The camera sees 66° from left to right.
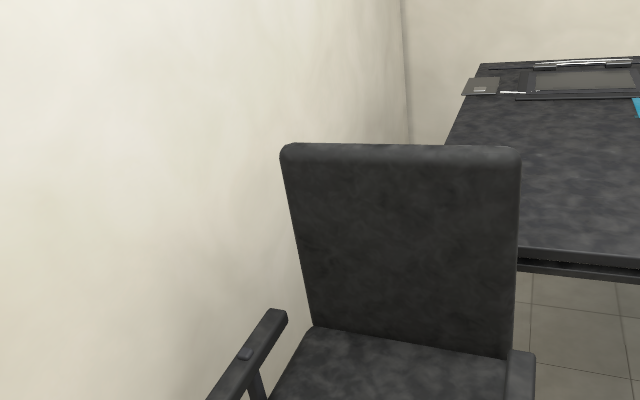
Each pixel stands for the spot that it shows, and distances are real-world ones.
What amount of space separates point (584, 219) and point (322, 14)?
48.51 inches

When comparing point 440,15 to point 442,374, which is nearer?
point 442,374

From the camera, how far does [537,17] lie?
2616 mm

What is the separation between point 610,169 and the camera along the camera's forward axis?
49.50 inches

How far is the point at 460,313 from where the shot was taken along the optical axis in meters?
1.037

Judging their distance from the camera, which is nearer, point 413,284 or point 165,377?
point 413,284

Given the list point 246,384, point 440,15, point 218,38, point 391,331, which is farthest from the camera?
point 440,15

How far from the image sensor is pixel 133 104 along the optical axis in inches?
40.59

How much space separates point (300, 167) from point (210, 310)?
54.9 centimetres

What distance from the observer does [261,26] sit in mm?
1476

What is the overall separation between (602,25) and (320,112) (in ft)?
5.477

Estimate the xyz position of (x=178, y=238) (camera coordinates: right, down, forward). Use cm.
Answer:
(-34.3, 9.3, 118.9)

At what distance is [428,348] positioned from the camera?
43.71 inches

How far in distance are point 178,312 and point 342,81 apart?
127.1 centimetres

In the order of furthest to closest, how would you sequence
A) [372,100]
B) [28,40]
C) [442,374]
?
[372,100] → [442,374] → [28,40]

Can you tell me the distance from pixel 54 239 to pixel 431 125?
2.608m

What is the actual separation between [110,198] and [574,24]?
2.531 metres

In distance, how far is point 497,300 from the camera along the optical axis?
98.5cm

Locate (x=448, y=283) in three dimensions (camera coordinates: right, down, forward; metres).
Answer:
(0.265, 0.172, 1.010)

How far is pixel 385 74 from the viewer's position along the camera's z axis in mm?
2672

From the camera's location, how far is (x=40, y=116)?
33.10 inches

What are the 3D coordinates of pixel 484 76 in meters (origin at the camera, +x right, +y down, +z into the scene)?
(0.710, -0.533, 2.115)

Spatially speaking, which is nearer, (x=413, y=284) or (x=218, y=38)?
(x=413, y=284)
